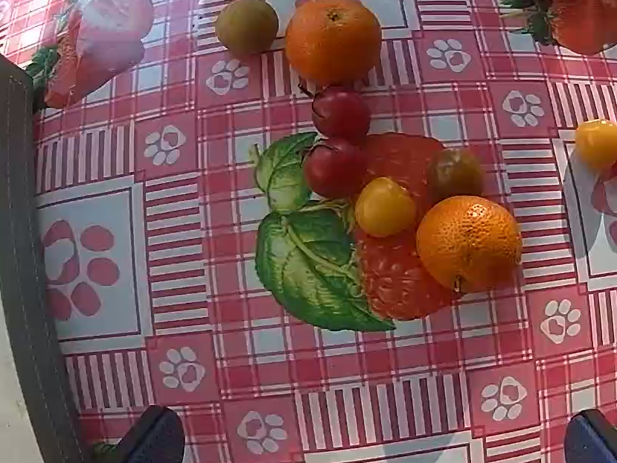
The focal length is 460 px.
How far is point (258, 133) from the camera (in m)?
0.181
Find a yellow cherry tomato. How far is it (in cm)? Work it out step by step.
Position in the image: (385, 207)
Edge pixels: (362, 189), (404, 231)
Size in the image = √((404 − 362)² + (231 − 189)²) = 59 px
True size ≈ 2.2 cm
Depth = focal length × true size / size in the image = 460 × 2.2 / 59 = 17.2 cm
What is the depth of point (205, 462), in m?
0.170
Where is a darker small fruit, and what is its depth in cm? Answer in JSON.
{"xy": [455, 173], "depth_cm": 16.6}
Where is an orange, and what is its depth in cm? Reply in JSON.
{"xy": [468, 243], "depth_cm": 14.8}
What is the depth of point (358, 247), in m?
0.180
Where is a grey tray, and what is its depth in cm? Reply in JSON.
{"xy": [10, 186], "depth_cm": 14.6}
